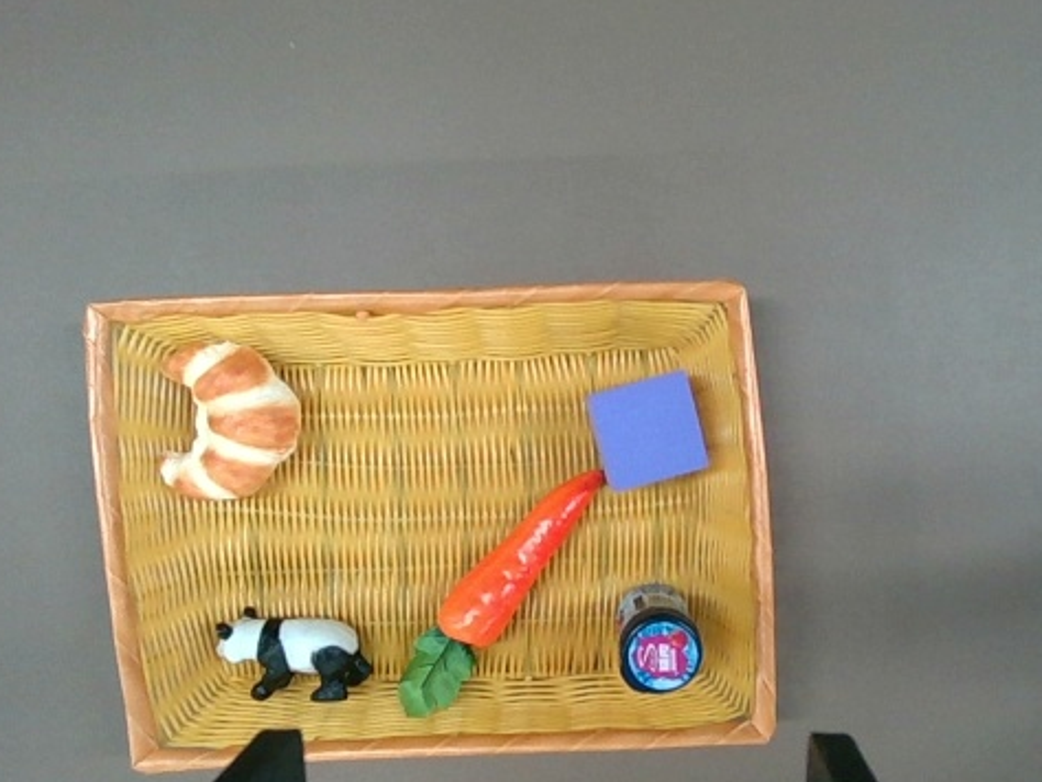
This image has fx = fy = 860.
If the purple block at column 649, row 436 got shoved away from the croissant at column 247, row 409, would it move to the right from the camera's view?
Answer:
yes
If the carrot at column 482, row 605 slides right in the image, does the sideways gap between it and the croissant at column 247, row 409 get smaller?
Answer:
no
